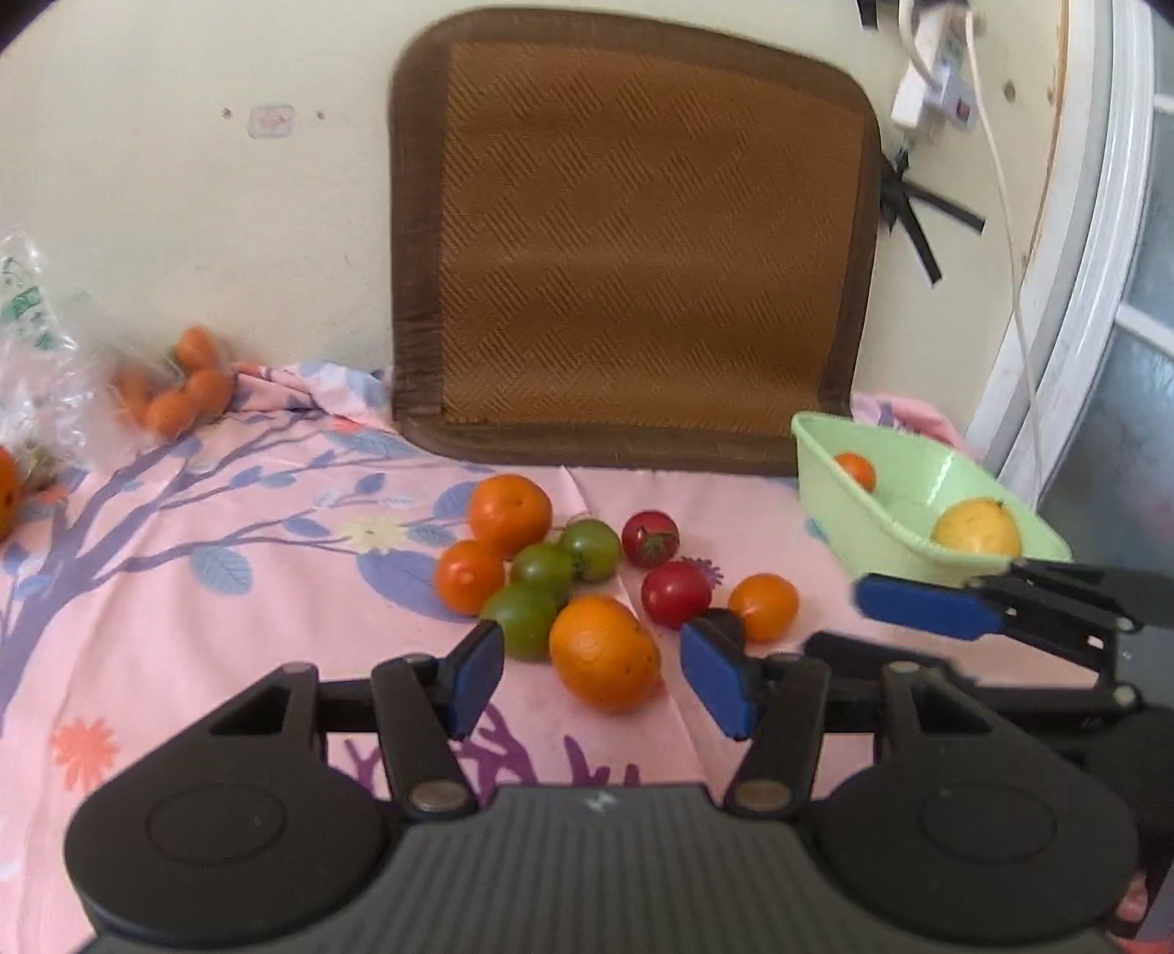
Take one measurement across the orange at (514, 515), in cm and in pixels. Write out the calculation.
Physical size ≈ 3.9 cm
Edges: (474, 491), (545, 535)
Size in the image = sqrt((545 - 474)^2 + (535 - 491)^2) = 84 px
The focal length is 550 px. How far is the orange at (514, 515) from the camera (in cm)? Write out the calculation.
Depth = focal length * physical size / size in the image = 550 * 3.9 / 84 = 25.5 cm
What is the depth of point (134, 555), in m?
0.192
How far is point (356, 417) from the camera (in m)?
0.356
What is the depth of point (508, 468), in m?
0.343
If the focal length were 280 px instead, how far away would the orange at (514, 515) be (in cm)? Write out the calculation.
Depth = focal length * physical size / size in the image = 280 * 3.9 / 84 = 13.0 cm
